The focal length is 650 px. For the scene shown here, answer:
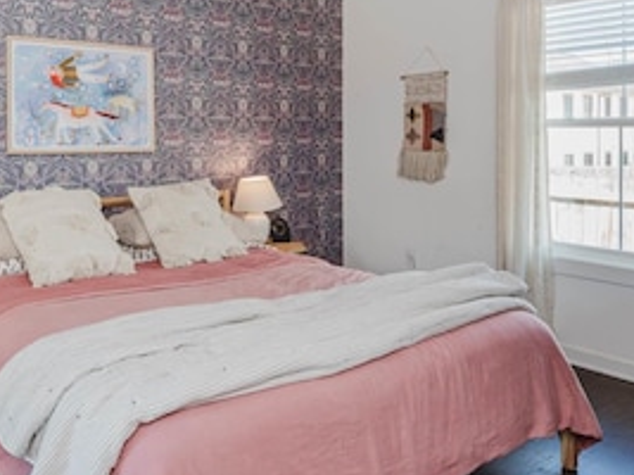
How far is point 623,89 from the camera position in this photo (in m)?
4.09

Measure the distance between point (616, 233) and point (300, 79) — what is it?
2162 millimetres

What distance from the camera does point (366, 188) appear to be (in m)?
5.15

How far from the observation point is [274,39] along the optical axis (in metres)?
4.63

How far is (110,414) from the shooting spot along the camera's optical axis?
5.28 feet

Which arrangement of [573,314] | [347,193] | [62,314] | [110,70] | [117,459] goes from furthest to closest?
[347,193]
[573,314]
[110,70]
[62,314]
[117,459]

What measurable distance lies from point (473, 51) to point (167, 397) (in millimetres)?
3529

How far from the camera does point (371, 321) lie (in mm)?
2365

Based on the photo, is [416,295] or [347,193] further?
[347,193]

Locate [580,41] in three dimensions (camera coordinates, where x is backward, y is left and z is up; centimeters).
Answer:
(-417, -145, 116)

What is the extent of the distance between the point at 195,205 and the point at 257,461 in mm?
2140

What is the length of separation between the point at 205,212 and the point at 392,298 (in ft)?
4.69

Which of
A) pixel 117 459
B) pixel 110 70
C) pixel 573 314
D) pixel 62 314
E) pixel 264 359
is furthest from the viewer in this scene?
pixel 573 314

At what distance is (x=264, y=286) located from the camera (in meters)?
2.99

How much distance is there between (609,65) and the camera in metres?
4.10

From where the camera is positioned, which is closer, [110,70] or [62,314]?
[62,314]

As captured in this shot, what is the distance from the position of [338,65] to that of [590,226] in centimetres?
202

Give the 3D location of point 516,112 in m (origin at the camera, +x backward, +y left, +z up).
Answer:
(-4.22, -1.11, 0.76)

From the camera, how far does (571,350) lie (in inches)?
173

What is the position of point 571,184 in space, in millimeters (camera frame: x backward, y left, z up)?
(-4342, -1414, 346)

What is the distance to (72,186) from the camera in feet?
11.8

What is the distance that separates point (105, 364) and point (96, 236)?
1.42 metres

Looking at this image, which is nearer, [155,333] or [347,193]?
[155,333]
